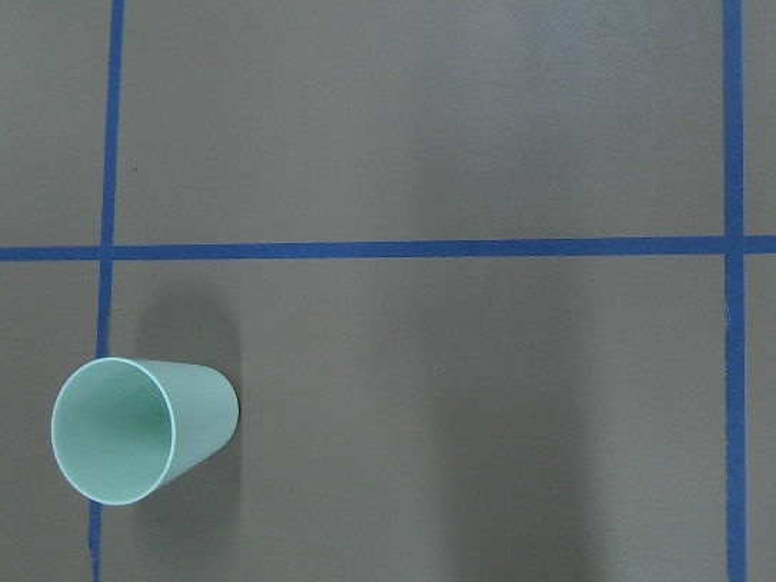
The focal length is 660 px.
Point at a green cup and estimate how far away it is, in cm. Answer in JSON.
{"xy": [136, 421], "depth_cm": 41.6}
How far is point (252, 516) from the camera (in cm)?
42.2
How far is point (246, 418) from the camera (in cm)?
42.6
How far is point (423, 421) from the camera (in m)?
0.403
